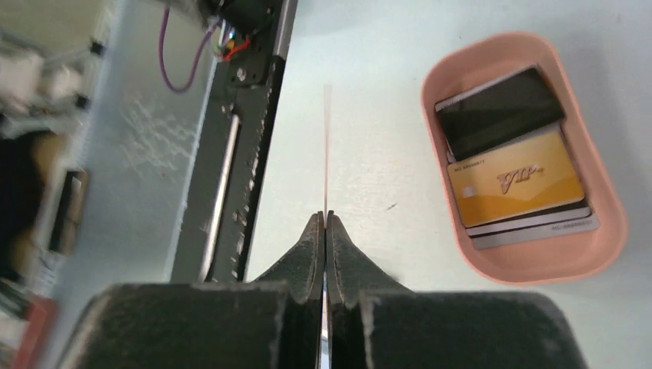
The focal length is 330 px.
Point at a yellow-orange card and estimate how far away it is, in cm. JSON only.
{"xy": [514, 181], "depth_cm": 26.1}
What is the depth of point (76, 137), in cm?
69.1
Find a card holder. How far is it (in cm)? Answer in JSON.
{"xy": [562, 257], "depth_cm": 24.5}
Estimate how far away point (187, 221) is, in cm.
45.7
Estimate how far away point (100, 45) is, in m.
0.714
